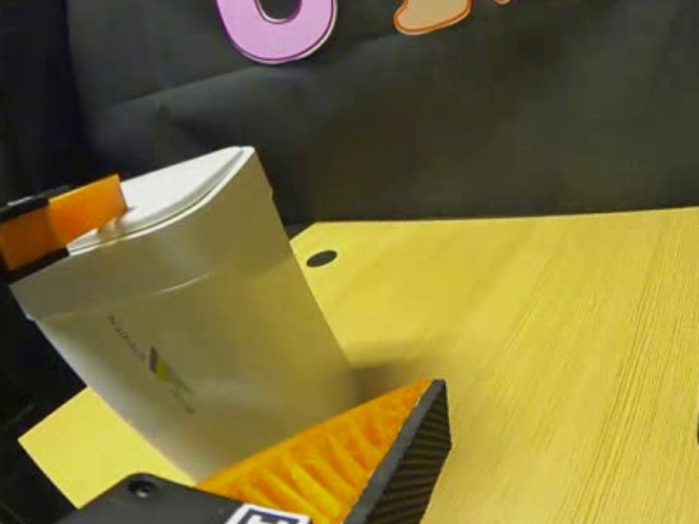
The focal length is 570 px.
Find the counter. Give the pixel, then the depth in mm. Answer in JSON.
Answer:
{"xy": [677, 340], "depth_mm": 431}

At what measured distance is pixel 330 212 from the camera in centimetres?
102.7

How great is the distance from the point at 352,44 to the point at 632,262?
1.805 ft

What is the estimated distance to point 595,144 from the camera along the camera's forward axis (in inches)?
27.63

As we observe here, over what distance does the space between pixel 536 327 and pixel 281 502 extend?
47.3cm

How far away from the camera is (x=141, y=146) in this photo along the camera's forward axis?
1.16 meters

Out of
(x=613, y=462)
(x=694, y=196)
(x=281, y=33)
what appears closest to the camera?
(x=613, y=462)

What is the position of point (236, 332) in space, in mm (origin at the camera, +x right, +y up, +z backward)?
(-79, -53, -380)

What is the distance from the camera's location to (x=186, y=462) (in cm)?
41.5

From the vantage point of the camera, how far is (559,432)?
0.40 meters

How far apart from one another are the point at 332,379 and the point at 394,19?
58.0 cm

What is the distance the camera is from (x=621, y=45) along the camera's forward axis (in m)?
0.61

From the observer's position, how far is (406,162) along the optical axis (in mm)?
883

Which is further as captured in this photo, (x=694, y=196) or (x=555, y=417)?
(x=694, y=196)

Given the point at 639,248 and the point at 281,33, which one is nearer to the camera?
the point at 639,248

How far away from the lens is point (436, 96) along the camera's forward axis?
0.79m

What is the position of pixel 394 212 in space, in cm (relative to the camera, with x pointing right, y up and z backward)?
(7.5, 9.4, -95.2)

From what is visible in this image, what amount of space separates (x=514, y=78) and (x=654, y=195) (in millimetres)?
270
